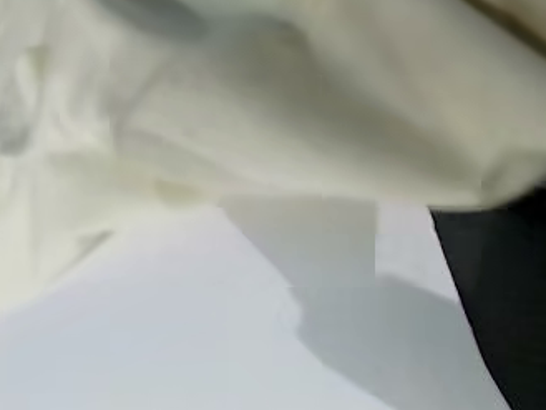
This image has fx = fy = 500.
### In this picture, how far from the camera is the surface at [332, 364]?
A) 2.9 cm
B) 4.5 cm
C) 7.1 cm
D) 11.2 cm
D

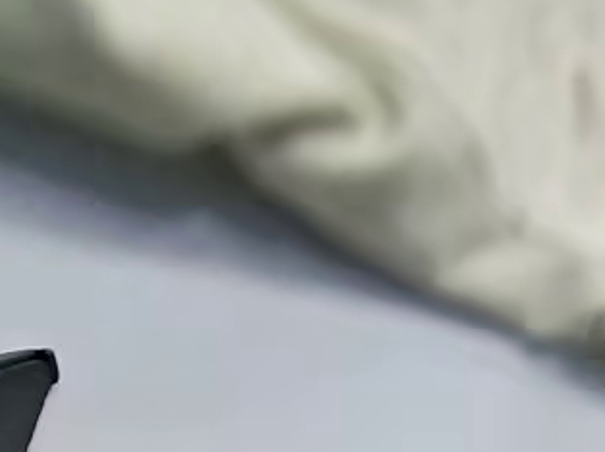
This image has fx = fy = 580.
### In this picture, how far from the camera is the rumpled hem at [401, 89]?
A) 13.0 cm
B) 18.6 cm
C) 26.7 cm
A

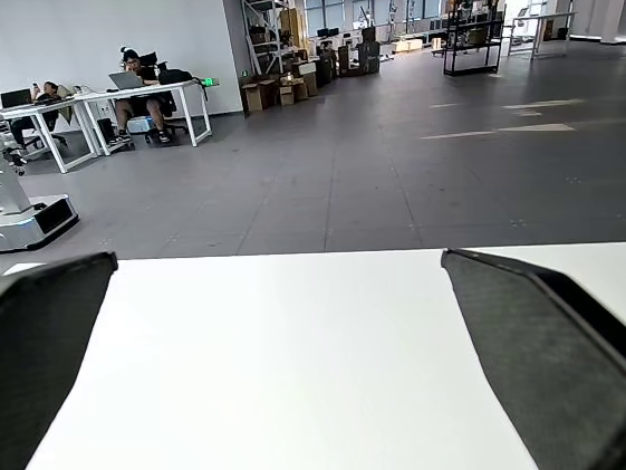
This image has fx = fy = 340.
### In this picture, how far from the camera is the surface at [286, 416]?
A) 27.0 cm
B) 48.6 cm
A

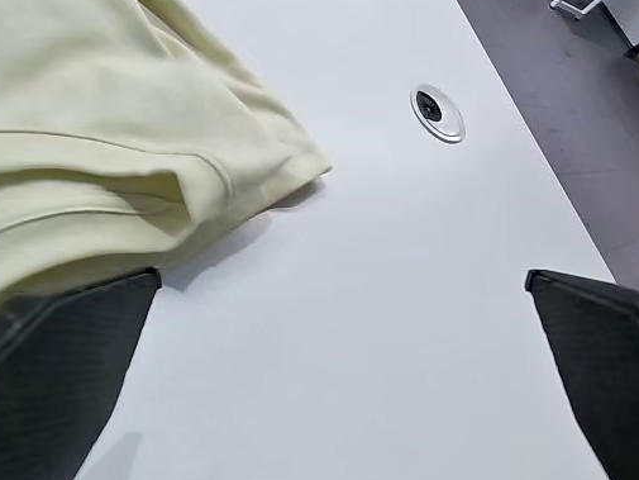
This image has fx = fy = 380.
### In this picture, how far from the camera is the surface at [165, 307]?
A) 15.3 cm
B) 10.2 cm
A

